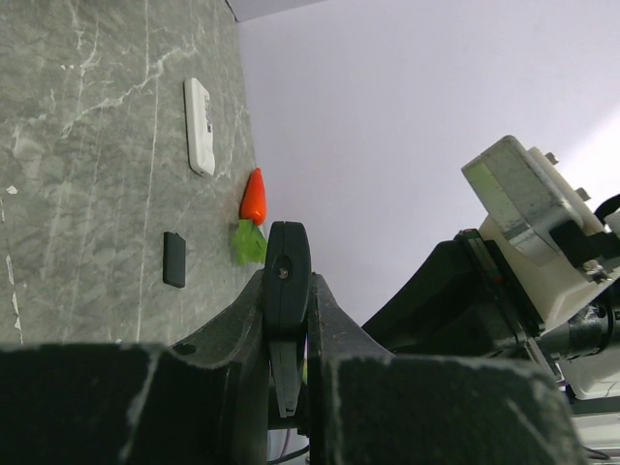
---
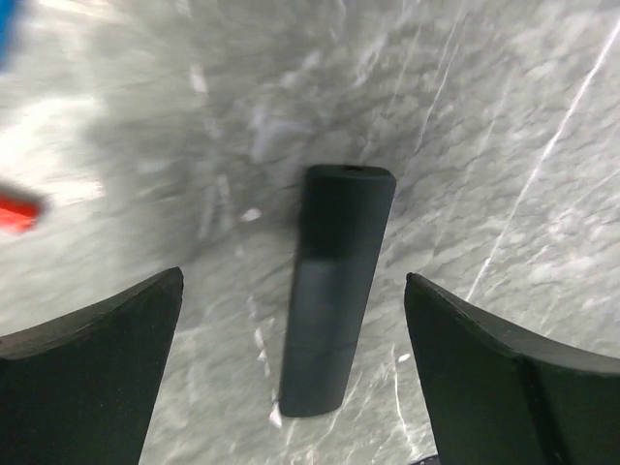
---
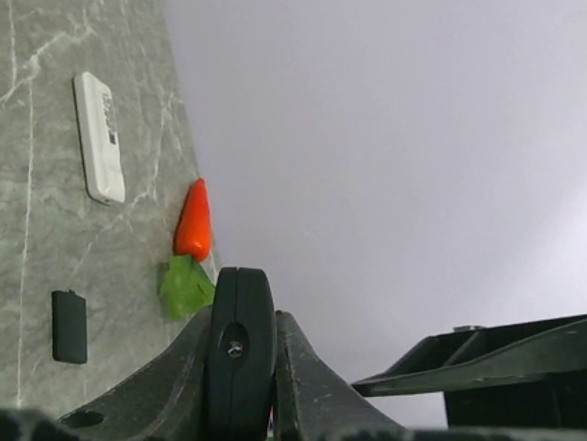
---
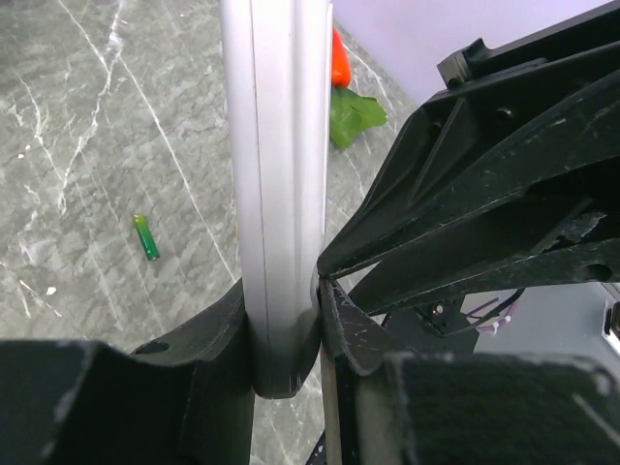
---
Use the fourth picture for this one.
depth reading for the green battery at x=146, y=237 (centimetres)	33
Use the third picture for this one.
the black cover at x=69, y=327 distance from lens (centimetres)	42
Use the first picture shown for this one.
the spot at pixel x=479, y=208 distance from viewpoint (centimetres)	78
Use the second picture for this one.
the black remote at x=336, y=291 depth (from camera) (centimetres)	18
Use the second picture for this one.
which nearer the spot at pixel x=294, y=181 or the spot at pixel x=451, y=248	spot at pixel x=294, y=181
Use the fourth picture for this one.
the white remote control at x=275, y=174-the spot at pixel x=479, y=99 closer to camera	white remote control at x=275, y=174
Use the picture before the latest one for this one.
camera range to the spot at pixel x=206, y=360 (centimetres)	10
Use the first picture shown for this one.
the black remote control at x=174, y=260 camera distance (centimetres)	41
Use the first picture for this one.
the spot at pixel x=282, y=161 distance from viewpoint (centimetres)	84
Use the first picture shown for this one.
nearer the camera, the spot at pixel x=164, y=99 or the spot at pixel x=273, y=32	spot at pixel x=164, y=99
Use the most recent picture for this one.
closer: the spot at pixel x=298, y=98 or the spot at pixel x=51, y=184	spot at pixel x=298, y=98
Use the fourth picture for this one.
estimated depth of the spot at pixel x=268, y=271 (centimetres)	9
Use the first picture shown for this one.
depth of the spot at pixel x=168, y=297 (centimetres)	40
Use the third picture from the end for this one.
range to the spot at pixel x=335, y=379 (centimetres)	21
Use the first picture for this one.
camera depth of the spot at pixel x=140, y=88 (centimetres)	41
